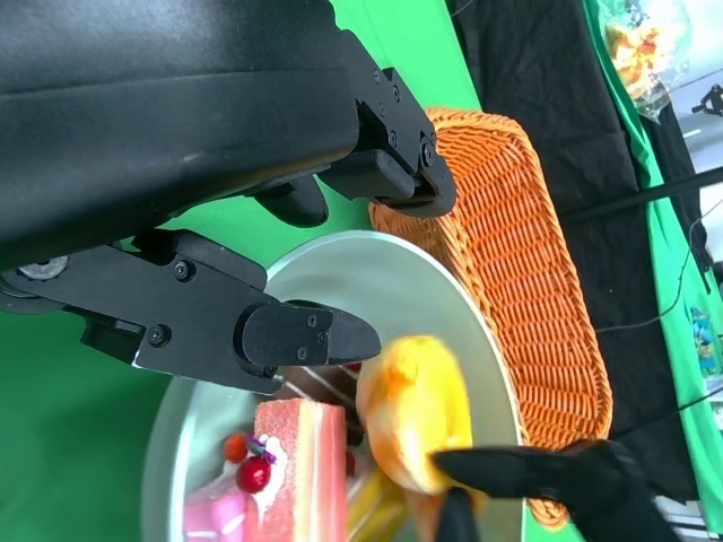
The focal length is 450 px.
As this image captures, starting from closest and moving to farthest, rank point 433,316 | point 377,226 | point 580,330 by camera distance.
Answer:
point 433,316, point 377,226, point 580,330

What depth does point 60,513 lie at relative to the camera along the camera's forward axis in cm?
17.5

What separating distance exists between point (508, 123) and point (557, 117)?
50.7 cm

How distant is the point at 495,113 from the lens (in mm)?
910

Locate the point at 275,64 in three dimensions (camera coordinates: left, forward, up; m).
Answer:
(0.018, 0.084, 0.039)

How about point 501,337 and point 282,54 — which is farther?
point 501,337

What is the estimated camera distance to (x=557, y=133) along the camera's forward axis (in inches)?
33.70

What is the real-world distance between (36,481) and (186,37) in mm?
188

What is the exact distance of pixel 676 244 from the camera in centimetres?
86.9

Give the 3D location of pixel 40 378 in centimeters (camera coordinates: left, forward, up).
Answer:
(13.6, 18.0, -4.4)

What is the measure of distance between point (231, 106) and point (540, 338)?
406 millimetres

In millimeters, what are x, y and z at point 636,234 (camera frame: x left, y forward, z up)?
(-499, 821, 70)

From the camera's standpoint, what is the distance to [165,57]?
0.07 meters

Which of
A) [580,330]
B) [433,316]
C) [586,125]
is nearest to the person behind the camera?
[433,316]

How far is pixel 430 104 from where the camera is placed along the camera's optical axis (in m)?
0.47

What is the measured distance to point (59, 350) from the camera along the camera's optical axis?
187mm

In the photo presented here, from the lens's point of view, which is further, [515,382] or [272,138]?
[515,382]

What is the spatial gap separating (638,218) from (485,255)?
21.24 inches

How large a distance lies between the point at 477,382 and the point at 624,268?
715 millimetres

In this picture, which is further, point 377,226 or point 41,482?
point 377,226

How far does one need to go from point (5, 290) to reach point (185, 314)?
0.04 meters

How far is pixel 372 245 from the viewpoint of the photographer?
0.25 m

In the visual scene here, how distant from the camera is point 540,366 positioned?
423mm
